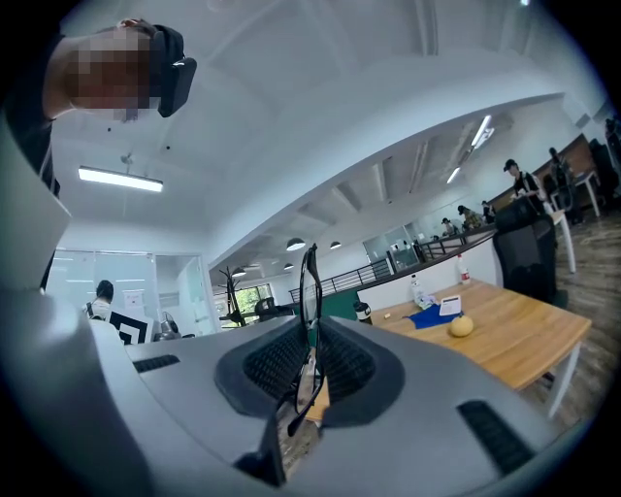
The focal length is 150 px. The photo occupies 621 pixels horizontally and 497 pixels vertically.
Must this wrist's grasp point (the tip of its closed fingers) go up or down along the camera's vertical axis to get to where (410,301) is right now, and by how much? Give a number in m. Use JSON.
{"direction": "down", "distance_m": 0.395}

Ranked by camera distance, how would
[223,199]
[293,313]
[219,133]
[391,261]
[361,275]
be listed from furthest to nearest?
[361,275] > [391,261] > [223,199] > [219,133] > [293,313]

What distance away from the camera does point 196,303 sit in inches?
103.64

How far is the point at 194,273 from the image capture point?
265.1cm

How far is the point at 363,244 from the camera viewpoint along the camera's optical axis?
236.75 inches

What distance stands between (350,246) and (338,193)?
266.9cm

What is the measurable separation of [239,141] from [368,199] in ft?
15.351

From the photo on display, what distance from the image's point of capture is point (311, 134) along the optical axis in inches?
65.17

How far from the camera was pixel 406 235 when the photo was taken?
5141mm

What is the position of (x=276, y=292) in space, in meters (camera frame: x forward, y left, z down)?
(6.727, 1.703, 2.314)

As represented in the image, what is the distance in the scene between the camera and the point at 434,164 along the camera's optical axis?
342.1 centimetres

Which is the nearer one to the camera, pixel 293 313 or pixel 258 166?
pixel 293 313

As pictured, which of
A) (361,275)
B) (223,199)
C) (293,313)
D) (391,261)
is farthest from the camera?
(361,275)

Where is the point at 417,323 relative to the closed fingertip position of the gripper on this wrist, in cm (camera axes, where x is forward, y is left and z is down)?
(53.8, -59.4, 38.5)

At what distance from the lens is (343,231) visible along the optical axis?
20.571ft

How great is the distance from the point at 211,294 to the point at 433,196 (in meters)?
7.608

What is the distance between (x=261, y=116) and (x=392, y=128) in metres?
1.875

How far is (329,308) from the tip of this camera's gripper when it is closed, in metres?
1.345

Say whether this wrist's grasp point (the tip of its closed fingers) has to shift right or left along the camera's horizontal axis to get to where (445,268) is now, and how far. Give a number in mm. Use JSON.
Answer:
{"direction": "right", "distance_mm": 1032}

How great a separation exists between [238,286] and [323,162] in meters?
6.242

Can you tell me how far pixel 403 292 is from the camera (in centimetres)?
103.5

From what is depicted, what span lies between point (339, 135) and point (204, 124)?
1977 mm

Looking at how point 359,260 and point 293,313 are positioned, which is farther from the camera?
point 359,260

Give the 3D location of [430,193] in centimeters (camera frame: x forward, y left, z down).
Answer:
(460.9, -464.2, -199.2)

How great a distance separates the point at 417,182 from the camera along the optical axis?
169.64 inches

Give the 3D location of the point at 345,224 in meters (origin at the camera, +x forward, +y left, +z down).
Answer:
(6.233, -1.502, -0.869)

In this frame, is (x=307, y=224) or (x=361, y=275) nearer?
(x=307, y=224)
